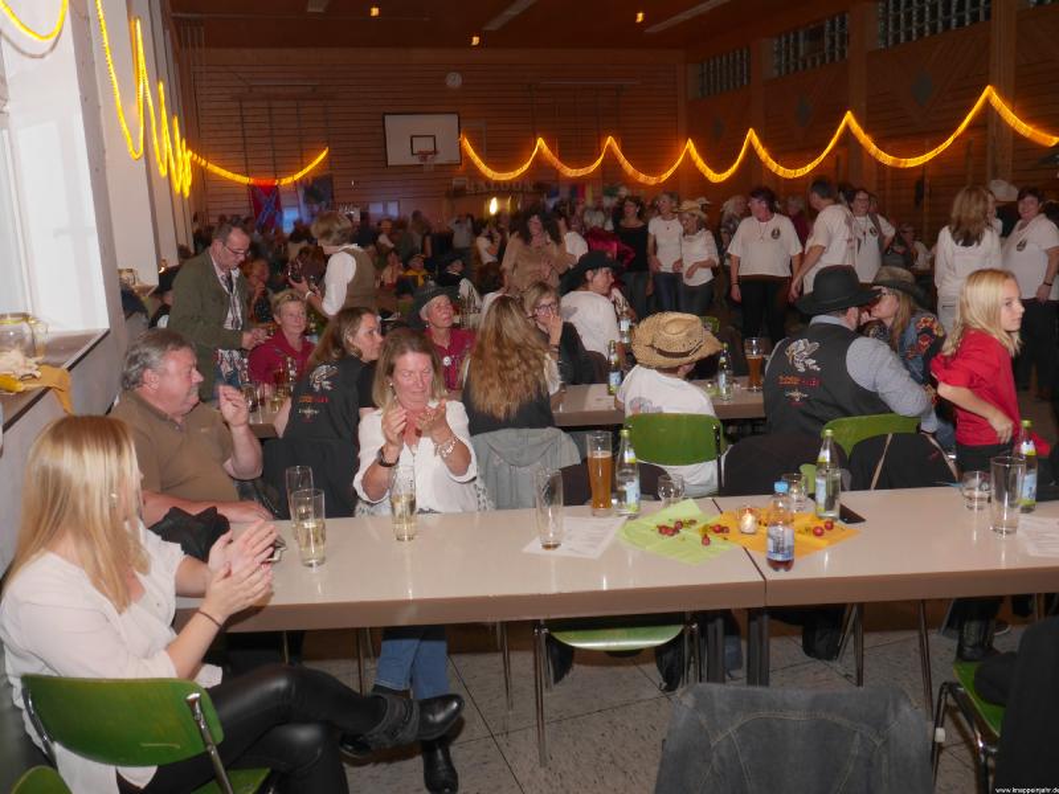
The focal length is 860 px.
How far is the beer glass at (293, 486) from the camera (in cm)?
245.7
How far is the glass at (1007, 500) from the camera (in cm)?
223.5
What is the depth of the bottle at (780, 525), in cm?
209.0
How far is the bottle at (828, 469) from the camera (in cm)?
240.0
